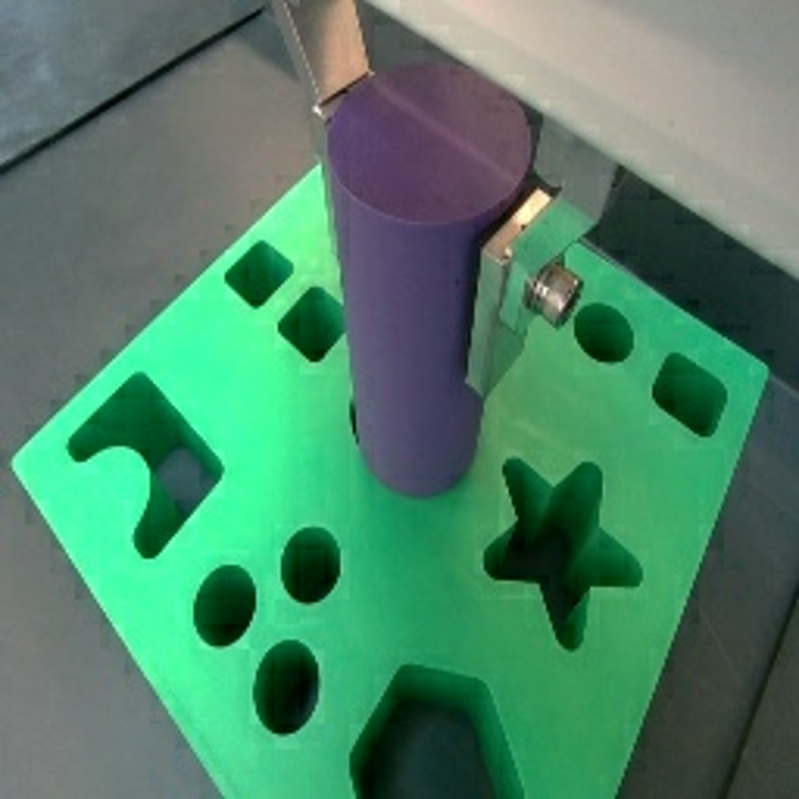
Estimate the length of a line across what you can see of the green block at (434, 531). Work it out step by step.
Actual size ≈ 24.2 cm
Endpoints: (72, 401), (677, 619)
Size in the image = √((677 − 72)² + (619 − 401)²) = 643 px
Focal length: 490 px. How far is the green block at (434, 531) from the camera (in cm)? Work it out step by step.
Depth = focal length × actual size ÷ size in the image = 490 × 24.2 ÷ 643 = 18.4 cm
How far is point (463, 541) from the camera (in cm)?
17.6
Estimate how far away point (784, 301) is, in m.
0.25
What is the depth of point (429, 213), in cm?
10.6
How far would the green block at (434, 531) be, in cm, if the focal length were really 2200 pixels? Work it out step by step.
Depth = focal length × actual size ÷ size in the image = 2200 × 24.2 ÷ 643 = 82.8 cm
